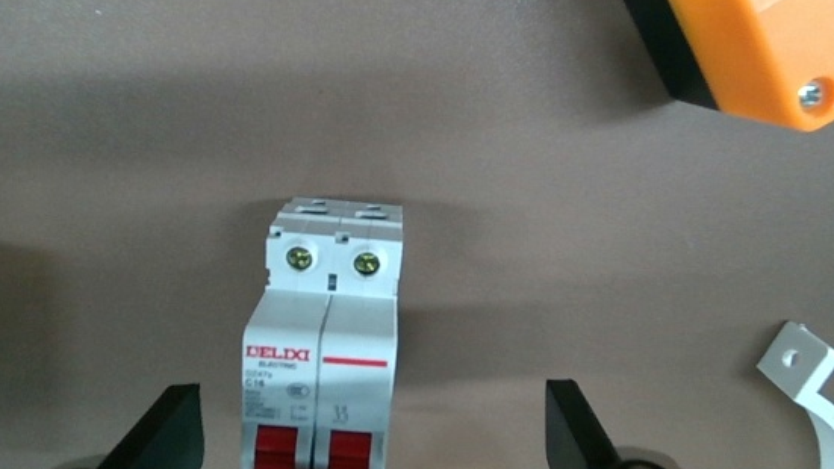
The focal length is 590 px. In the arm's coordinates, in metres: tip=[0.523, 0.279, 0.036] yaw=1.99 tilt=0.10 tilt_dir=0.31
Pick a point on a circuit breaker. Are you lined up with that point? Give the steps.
Circuit breaker: at (320, 344)
Where the gripper would land: (373, 392)
Gap right in the image ≈ -0.011 m
Gap up in the image ≈ 0.027 m
Image right, in the arm's axes = (cos(yaw), sin(yaw)) = (cos(1.99), sin(1.99)) = (-0.407, 0.913)
Image up, in the arm's axes = (-sin(yaw), cos(yaw)) = (-0.913, -0.407)
Move = gap right * image right + gap up * image up = -0.011 * (-0.407, 0.913) + 0.027 * (-0.913, -0.407) = (-0.020, -0.021) m
Target = tip + move = (0.523, 0.279) + (-0.020, -0.021) = (0.503, 0.258) m
Distance to move = sqrt((-0.020)^2 + (-0.021)^2) = 0.029 m
Lined up (within 0.02 m)? 0.029 >= 0.02, so no
